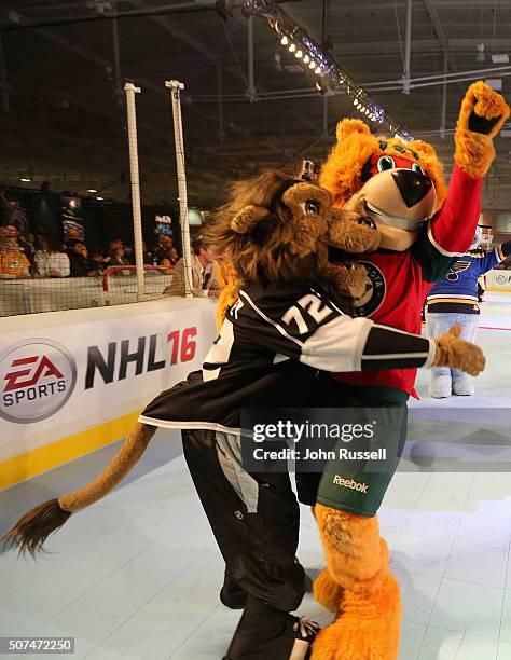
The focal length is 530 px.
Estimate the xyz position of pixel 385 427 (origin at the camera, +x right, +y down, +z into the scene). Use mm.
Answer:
(324, 244, 1312)

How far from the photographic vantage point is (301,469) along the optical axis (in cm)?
145

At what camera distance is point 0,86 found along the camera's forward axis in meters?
7.96

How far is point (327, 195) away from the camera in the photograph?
48.9 inches

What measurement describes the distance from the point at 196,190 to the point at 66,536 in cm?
1562

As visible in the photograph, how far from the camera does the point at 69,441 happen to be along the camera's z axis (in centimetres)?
272

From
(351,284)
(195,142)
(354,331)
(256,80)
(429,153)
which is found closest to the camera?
(354,331)

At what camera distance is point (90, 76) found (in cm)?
863

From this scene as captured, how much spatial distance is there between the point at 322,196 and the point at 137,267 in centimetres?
239

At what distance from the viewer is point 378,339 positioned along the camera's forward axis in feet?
3.52

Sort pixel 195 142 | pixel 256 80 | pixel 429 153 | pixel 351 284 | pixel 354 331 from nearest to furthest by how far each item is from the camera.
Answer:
1. pixel 354 331
2. pixel 351 284
3. pixel 429 153
4. pixel 256 80
5. pixel 195 142

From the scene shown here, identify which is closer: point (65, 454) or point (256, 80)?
point (65, 454)

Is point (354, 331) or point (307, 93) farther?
point (307, 93)

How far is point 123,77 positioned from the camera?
28.1ft

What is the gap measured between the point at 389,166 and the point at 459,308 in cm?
256

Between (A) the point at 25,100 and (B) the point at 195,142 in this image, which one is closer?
(A) the point at 25,100

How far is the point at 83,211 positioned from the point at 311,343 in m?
8.09

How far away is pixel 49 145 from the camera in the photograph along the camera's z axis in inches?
451

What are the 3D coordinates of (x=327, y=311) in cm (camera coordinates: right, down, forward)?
(15, -4, 110)

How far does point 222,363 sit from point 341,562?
1.87 feet

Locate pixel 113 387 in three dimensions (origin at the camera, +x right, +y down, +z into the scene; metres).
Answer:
(-0.79, 0.32, 2.93)

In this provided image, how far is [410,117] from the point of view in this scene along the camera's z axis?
11547 millimetres

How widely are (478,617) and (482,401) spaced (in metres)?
2.55
